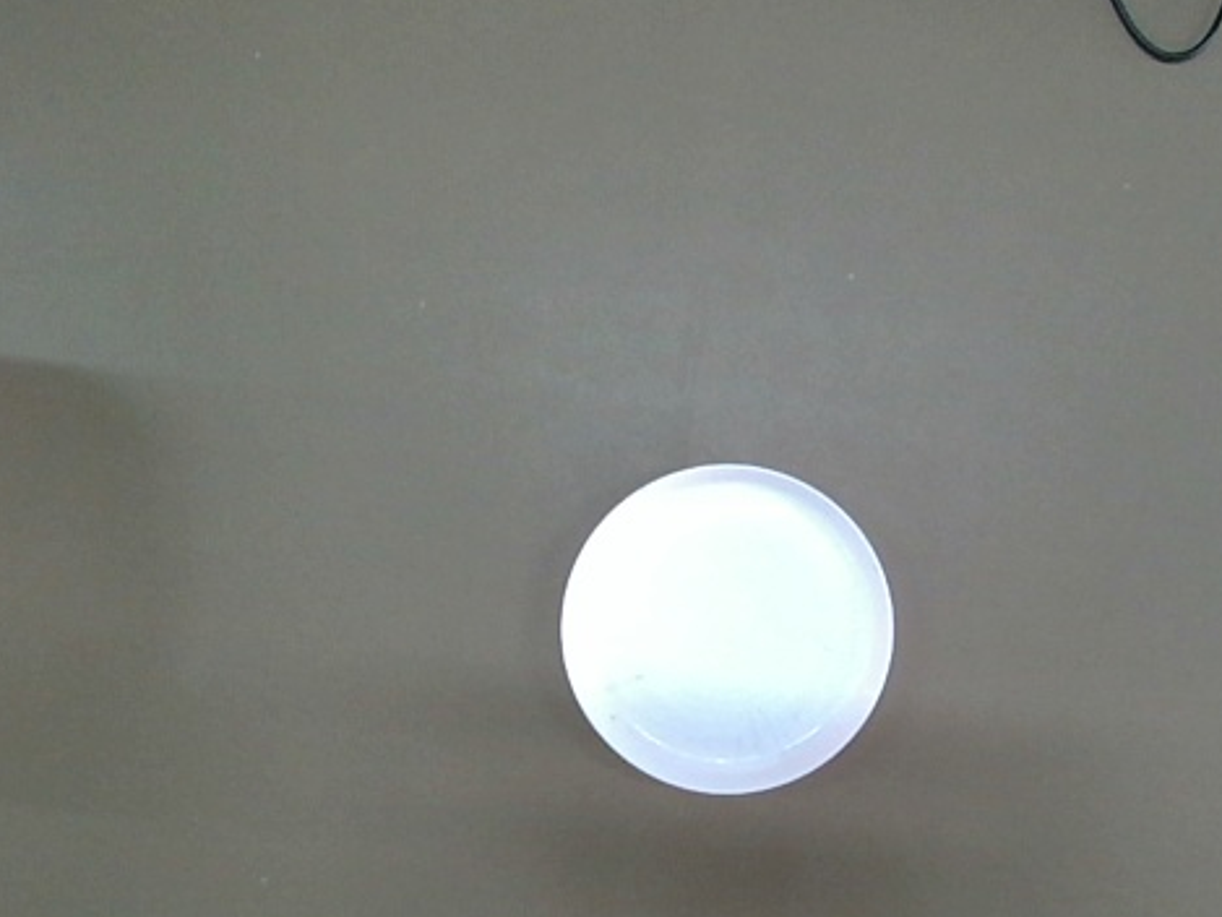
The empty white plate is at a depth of 572mm.
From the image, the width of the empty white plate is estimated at 186mm.
